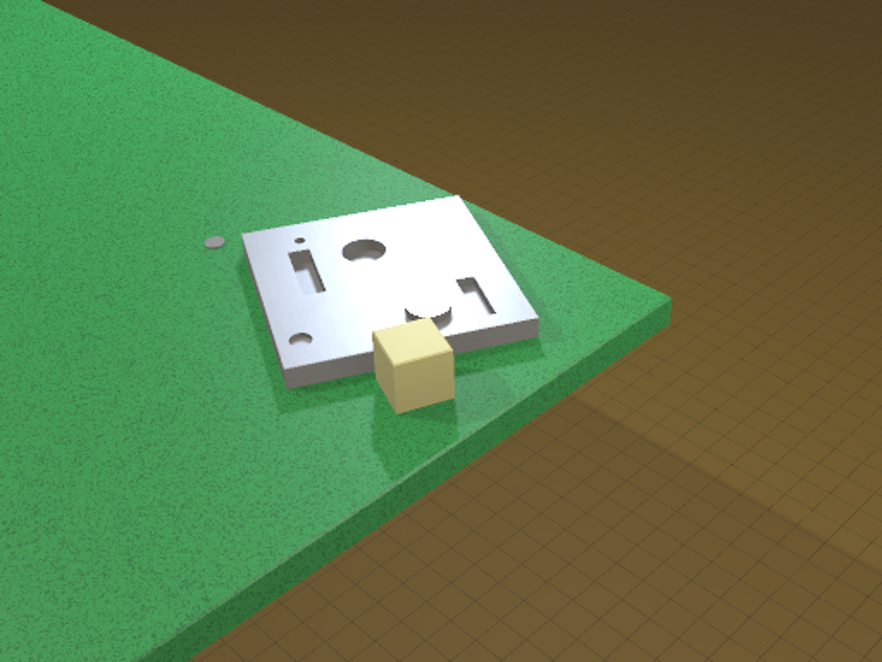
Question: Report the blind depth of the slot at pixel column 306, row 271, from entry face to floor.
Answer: ~1.2 cm

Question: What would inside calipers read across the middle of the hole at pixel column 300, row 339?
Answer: ~1.8 cm

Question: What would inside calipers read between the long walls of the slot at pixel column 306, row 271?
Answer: ~1.9 cm

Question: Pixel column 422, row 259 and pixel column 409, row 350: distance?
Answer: ~16.6 cm

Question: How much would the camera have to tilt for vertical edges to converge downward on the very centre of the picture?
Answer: ~54 deg

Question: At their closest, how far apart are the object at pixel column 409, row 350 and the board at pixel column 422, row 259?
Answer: ~0.7 cm

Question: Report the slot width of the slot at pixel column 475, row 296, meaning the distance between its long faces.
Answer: ~1.6 cm

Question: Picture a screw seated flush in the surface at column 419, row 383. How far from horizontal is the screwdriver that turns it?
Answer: ~0 deg

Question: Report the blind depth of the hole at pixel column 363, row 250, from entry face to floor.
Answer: ~1.1 cm

